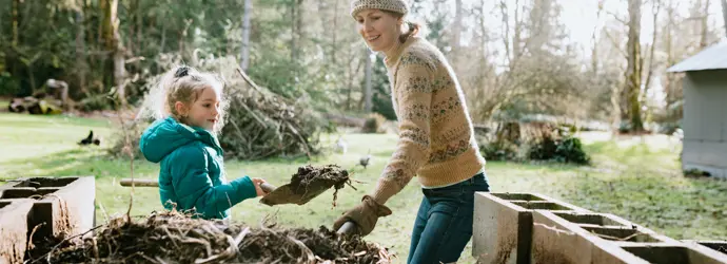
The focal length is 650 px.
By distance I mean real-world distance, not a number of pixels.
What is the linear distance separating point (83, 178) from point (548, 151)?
14.8 metres

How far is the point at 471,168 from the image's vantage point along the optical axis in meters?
3.05

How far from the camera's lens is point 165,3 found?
2941 centimetres

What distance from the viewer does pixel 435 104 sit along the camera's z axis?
114 inches

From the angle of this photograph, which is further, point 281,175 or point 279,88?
point 279,88

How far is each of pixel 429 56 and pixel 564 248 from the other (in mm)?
1181

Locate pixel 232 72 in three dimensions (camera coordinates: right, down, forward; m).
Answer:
(-2.72, -1.24, 13.43)

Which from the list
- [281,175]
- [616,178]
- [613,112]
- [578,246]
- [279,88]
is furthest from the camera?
[613,112]

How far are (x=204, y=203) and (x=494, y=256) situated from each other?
4.20 ft

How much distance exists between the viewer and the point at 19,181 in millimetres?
2662

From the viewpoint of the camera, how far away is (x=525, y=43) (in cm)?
2006

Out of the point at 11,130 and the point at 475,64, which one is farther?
the point at 475,64

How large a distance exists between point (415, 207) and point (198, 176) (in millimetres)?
5646

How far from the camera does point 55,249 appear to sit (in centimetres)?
204

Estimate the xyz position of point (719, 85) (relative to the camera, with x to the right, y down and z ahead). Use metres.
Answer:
(7.11, -0.94, 12.93)

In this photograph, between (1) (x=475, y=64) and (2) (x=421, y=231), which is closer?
(2) (x=421, y=231)

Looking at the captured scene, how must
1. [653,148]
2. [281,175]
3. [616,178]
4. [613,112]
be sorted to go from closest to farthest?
[281,175], [616,178], [653,148], [613,112]

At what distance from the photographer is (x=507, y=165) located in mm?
14781

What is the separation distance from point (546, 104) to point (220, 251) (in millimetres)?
19489

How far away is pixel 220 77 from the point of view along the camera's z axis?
12320 mm

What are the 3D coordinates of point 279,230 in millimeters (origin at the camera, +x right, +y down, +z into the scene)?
(-241, 284, 1863)

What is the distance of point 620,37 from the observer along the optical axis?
40875 millimetres

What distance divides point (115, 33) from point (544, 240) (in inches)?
968
